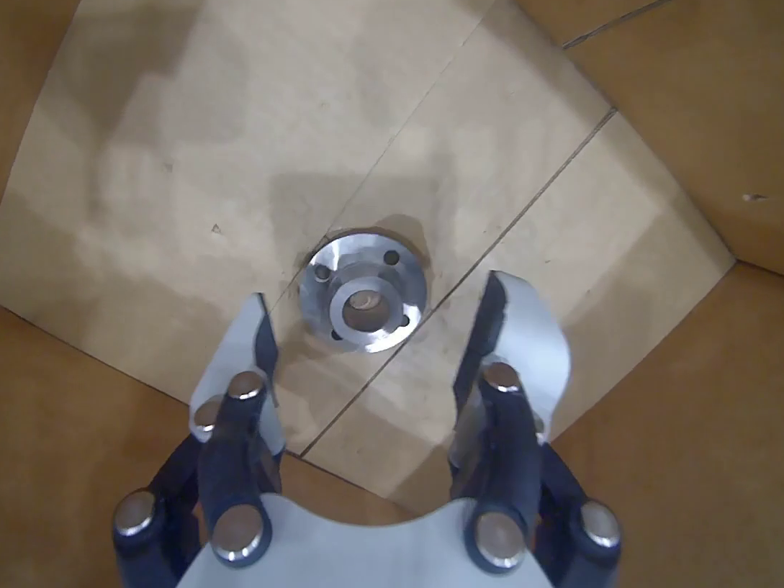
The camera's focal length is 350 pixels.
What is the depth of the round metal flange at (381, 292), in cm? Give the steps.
Real size ≈ 5.5 cm
Edge pixels: (299, 292), (427, 292)
Size in pixels = 427 − 299 = 128 px
Distance from the camera = focal length × real size ÷ size in pixels = 350 × 5.5 ÷ 128 = 15.0 cm
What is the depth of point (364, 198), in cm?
13.9
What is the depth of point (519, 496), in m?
0.062
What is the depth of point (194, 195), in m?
0.134
